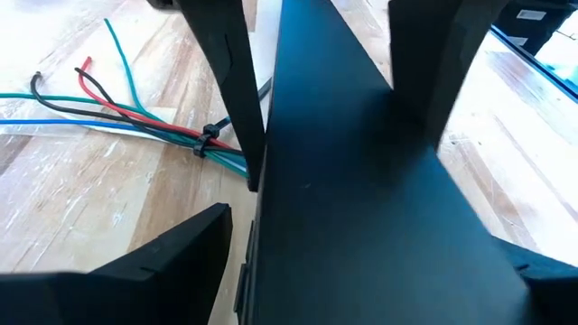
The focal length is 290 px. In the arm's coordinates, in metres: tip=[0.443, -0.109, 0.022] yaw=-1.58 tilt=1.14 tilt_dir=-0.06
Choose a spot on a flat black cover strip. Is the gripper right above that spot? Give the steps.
Flat black cover strip: at (351, 181)
Where the gripper would land: (318, 216)
Offset right in the image ≈ 0.000 m
Offset up in the image ≈ -0.017 m (as if seen from straight overhead; perspective puts the point's pixel above the landing spot)
Image right, in the arm's axes = (cos(yaw), sin(yaw)) = (cos(-1.58), sin(-1.58)) = (-0.009, -1.000)
Image up, in the arm's axes = (-sin(yaw), cos(yaw)) = (1.000, -0.009)
Move = offset right * image right + offset up * image up = 0.000 * (-0.009, -1.000) + (-0.017) * (1.000, -0.009) = (-0.017, 0.000) m
Target = tip + move = (0.443, -0.109) + (-0.017, 0.000) = (0.426, -0.109) m
Length of the move = sqrt((-0.017)^2 + 0.000^2) = 0.017 m
Lined up (within 0.02 m)? 0.017 < 0.02, so yes
